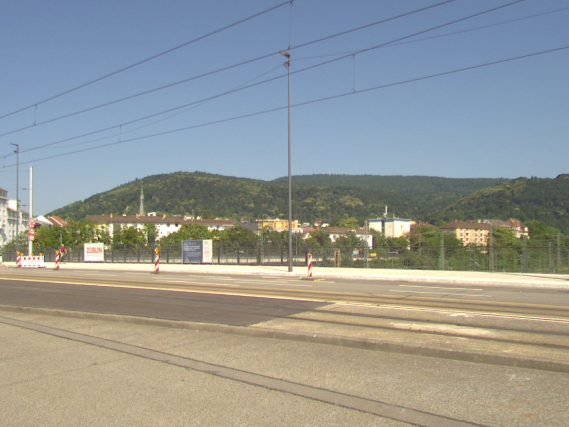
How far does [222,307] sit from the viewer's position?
9.37 metres

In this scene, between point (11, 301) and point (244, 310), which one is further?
point (11, 301)

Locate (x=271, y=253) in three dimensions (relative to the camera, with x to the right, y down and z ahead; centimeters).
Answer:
(-94, 273, 3347)

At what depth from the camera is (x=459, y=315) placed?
838 cm

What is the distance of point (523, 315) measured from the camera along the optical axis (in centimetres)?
851

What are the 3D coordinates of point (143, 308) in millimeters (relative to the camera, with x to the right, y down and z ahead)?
(-2784, 1823, 9112)

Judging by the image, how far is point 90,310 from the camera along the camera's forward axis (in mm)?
8762

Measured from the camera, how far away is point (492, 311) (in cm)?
888

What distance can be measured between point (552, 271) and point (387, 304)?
17.6 metres

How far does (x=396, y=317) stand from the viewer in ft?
27.2

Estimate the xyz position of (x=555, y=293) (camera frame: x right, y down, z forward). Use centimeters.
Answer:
(857, 250, 1611)

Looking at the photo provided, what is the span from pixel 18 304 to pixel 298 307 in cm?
625

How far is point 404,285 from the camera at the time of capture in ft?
64.2

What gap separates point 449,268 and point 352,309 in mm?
19017

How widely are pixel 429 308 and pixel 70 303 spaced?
7493 millimetres

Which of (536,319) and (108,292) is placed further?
(108,292)

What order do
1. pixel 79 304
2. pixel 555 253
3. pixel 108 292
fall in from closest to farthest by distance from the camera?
1. pixel 79 304
2. pixel 108 292
3. pixel 555 253

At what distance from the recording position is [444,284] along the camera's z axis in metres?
20.9

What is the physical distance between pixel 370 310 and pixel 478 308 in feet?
7.68

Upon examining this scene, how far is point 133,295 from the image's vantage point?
12.0 meters

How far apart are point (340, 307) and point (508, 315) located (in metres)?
2.88

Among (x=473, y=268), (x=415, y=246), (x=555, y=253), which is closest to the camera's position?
(x=555, y=253)

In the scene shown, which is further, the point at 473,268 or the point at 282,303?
the point at 473,268
